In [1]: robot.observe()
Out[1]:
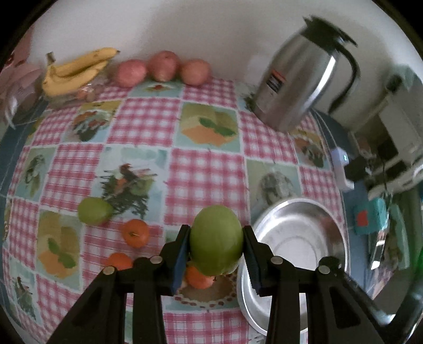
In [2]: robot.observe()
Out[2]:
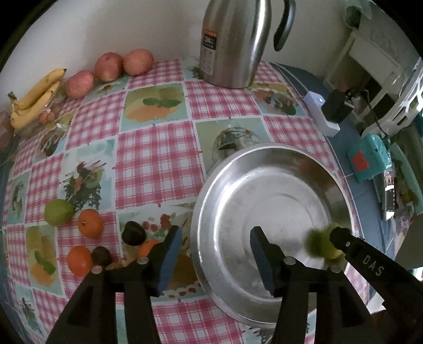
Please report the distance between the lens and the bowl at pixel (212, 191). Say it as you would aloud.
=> Eighteen centimetres.
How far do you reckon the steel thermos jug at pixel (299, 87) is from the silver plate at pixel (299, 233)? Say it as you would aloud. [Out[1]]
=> Twenty-seven centimetres.
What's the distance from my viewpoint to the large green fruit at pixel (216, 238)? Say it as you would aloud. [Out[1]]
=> Nine centimetres.
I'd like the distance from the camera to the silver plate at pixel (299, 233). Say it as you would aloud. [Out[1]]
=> Twenty-five centimetres.
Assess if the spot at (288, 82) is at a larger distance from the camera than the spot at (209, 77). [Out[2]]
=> Yes.
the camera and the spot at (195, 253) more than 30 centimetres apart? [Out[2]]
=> No.
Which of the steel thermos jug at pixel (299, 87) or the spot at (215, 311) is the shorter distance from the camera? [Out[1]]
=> The spot at (215, 311).
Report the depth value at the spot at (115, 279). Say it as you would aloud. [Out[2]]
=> Six centimetres.
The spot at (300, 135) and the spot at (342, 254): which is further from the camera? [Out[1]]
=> The spot at (300, 135).
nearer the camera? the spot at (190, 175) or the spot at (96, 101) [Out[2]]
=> The spot at (190, 175).
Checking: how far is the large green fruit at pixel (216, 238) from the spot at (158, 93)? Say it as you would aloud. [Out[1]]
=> Thirty-four centimetres.
